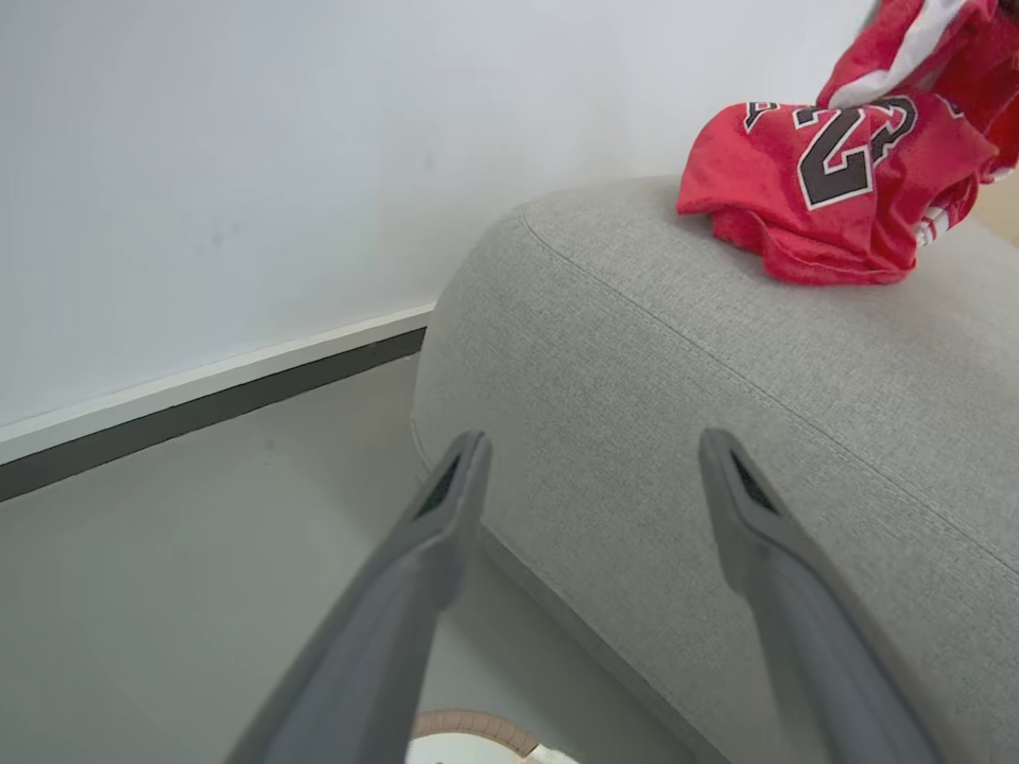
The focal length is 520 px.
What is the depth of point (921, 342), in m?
0.323
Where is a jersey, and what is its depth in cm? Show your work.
Location: (829, 187)
Edges: (678, 202), (977, 182)
Span in the image = √((977 − 678)² + (202 − 182)²) = 300 px
Actual span ≈ 20.6 cm
Depth = focal length × actual span ÷ span in the image = 520 × 20.6 ÷ 300 = 35.7 cm
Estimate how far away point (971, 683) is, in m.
0.238
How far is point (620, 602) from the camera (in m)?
0.347
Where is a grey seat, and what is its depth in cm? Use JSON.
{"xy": [923, 399], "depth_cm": 28.8}
